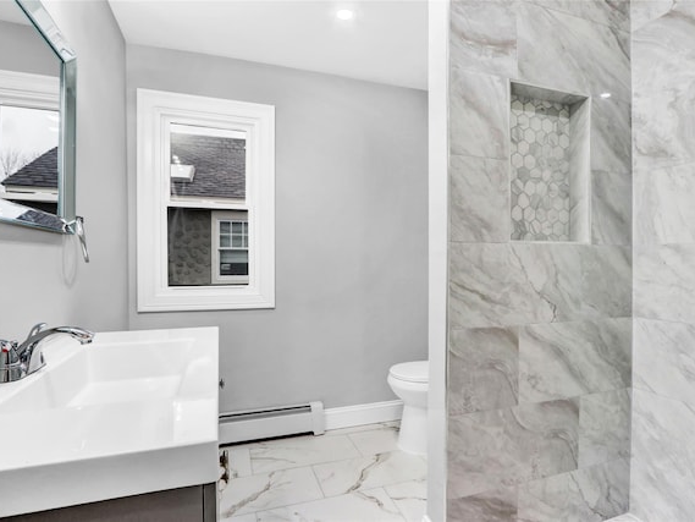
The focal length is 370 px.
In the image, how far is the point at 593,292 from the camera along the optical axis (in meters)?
1.51

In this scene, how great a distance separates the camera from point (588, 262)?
1506mm

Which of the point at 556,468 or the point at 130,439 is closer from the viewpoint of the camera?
the point at 130,439

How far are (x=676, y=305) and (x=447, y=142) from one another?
3.68ft

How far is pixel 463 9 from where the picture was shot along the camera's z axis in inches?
51.7

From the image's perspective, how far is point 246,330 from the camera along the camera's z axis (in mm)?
2443

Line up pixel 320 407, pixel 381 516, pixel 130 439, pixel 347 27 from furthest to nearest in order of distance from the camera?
pixel 320 407 → pixel 347 27 → pixel 381 516 → pixel 130 439

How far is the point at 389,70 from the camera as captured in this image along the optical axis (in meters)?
2.54

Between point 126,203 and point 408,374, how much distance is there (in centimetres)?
200

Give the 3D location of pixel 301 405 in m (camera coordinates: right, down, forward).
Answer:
(-0.31, 0.98, 2.50)

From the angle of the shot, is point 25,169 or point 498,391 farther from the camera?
point 498,391

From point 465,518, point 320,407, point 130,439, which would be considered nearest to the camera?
point 130,439

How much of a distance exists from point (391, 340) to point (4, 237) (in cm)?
224

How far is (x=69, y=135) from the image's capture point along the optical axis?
136 centimetres

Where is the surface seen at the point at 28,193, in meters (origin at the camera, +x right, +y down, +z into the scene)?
(-0.96, -0.20, 1.12)

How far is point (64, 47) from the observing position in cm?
130

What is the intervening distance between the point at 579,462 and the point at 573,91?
1528 mm

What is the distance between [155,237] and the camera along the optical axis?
2.32 meters

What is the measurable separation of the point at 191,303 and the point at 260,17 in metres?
1.72

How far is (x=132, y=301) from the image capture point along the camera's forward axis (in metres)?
2.27

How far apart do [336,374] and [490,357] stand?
1.46 metres

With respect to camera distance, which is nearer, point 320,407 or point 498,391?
point 498,391

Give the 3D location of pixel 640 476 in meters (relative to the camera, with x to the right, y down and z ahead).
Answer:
(1.26, 0.92, 1.55)
